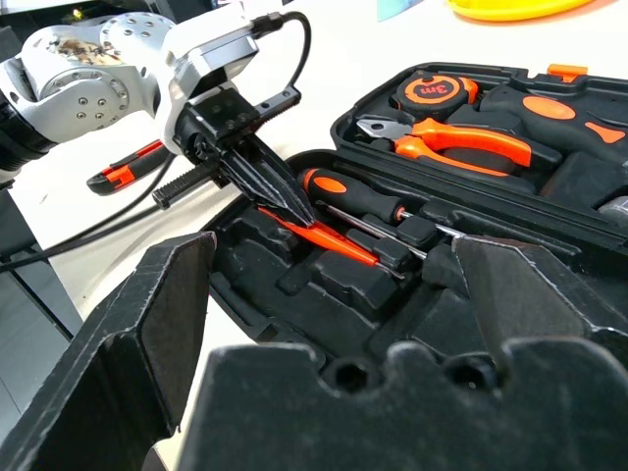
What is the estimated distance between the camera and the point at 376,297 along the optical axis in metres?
0.21

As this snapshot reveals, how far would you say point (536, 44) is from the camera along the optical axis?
0.37m

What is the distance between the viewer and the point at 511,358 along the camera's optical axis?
0.05 meters

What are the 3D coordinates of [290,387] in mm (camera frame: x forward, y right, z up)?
(47, -2, -18)

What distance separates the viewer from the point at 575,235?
19.0 cm

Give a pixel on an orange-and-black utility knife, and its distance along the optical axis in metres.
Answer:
(129,167), 0.405 metres

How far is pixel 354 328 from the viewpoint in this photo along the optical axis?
20.6 centimetres

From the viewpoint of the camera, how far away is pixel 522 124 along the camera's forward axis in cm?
26.1

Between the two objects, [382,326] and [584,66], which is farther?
[584,66]

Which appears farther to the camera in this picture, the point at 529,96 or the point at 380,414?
the point at 529,96

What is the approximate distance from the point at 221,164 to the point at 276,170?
0.117ft

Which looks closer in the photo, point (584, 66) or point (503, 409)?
point (503, 409)

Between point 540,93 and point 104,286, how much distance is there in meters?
0.36

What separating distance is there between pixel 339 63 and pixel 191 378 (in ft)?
1.53

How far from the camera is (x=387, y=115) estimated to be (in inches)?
12.62

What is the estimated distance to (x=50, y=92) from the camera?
0.797 feet

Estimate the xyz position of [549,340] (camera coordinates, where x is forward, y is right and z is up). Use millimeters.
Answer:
(52, 33, -15)

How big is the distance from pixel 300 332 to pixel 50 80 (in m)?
0.22
